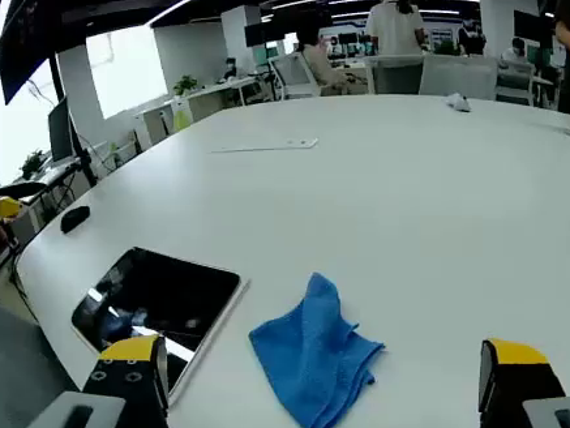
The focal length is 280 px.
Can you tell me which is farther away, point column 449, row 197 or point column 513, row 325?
Point column 449, row 197
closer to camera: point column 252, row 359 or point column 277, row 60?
Point column 252, row 359
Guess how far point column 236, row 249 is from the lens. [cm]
Roughly 33.0 cm
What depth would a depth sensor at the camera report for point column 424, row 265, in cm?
Roughly 24.2 cm
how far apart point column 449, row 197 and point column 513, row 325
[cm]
Roughly 21.1 cm
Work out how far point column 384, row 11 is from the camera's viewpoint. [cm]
Roughly 164.7 cm
